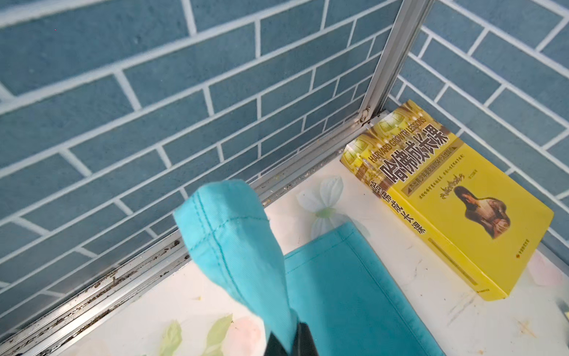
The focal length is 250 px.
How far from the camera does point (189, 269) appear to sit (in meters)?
0.32

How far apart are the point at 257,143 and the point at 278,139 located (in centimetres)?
4.2

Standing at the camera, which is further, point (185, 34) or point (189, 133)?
point (189, 133)

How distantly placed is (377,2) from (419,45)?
3.62 inches

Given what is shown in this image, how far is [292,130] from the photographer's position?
412 millimetres

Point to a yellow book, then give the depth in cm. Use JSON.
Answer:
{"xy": [453, 211], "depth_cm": 34.2}

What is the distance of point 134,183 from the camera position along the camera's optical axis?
0.918 feet

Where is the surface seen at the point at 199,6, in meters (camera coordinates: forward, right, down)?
(0.195, -0.065, -0.124)

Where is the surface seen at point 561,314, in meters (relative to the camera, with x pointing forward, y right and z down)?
(0.322, 0.381, 0.175)

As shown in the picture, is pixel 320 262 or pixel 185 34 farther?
pixel 320 262

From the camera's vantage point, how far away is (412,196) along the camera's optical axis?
1.145 ft

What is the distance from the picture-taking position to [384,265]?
0.34 meters

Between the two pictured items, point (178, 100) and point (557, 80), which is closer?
point (178, 100)

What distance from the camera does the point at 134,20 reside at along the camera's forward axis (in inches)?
6.90

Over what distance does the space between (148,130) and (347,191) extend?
28.2cm

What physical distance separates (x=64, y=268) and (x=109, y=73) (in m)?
0.24

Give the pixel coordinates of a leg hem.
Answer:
(228, 226)

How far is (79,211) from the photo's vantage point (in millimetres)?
257

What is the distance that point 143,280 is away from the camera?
1.080 ft
